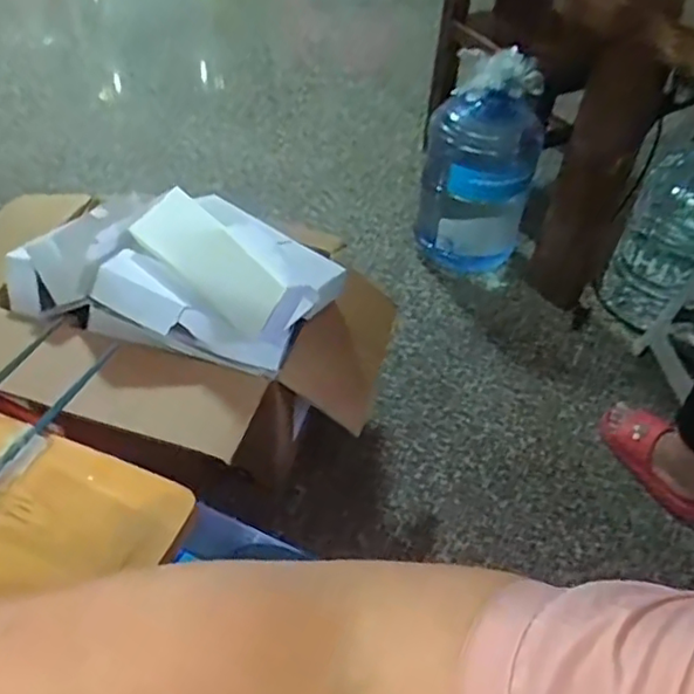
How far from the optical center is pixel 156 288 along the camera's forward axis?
98.7 centimetres

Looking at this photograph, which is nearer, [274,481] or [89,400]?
[89,400]

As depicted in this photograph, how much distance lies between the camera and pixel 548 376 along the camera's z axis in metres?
1.52

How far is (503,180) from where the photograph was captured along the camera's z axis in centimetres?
152.9

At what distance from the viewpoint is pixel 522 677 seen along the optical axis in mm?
267

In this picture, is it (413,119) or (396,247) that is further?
(413,119)

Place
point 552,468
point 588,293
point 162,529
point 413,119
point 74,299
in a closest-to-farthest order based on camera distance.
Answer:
point 162,529
point 74,299
point 552,468
point 588,293
point 413,119

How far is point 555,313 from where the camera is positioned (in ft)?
5.38

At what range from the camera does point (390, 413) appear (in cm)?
139.4

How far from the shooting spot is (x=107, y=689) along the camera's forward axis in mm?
282

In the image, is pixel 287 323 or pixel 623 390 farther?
pixel 623 390

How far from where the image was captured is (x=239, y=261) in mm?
932

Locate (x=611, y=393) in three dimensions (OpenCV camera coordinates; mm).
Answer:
(564, 100, 1473)

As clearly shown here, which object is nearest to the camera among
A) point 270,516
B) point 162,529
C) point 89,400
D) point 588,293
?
point 162,529

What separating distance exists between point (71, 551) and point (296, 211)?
5.121 feet

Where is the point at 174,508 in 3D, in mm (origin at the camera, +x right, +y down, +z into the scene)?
(-97, 91, 394)

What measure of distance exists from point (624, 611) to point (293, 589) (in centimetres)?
13.7

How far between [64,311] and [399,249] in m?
0.94

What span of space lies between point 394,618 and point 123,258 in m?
0.84

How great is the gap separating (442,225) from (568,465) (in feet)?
2.17

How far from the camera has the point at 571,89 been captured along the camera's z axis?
1.64 meters

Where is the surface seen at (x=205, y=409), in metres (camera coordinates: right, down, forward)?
(-0.189, 0.083, 0.926)

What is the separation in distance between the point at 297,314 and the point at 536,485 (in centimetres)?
61.6
